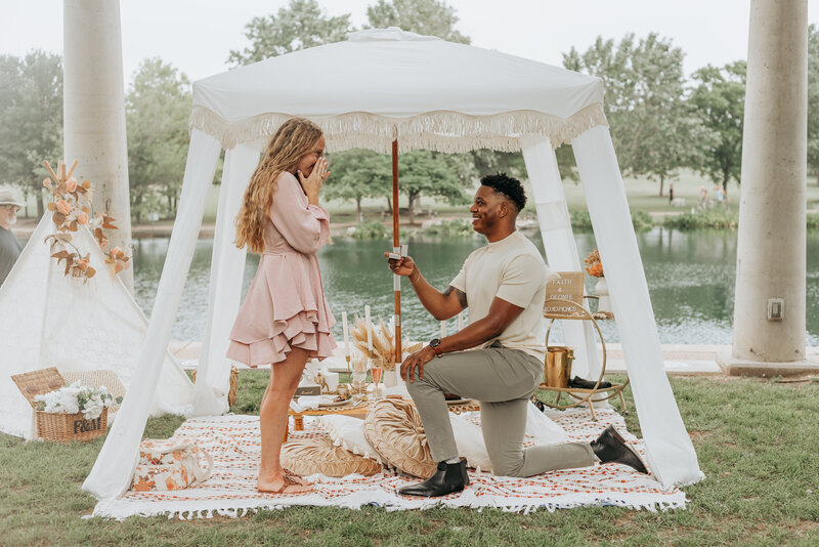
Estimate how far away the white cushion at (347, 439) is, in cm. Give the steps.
Opposite edges: (318, 418), (382, 462)
Actual size ~ 37.9 cm
Apparent size = sqrt((382 - 318)**2 + (462 - 418)**2) = 78 px
Focal length ~ 810 px
Distance from the camera = focal length * actual size / apparent size = 810 * 37.9 / 78 = 393.6 cm
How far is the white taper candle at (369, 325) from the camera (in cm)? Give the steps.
Opposite edges: (367, 304), (371, 351)
Actual size ~ 26.1 cm
Apparent size = sqrt((371 - 367)**2 + (351 - 304)**2) = 47 px
Distance from the camera = focal length * actual size / apparent size = 810 * 26.1 / 47 = 449.8 cm
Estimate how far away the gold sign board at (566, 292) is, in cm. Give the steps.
Opposite edges: (562, 271), (562, 317)
Actual size ~ 28.3 cm
Apparent size = 317 - 271 = 46 px
Distance from the camera = focal length * actual size / apparent size = 810 * 28.3 / 46 = 498.3 cm
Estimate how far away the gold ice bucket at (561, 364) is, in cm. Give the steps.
Opposite edges: (559, 345), (559, 388)
Actual size ~ 25.8 cm
Apparent size = 388 - 345 = 43 px
Distance from the camera = focal length * actual size / apparent size = 810 * 25.8 / 43 = 486.0 cm
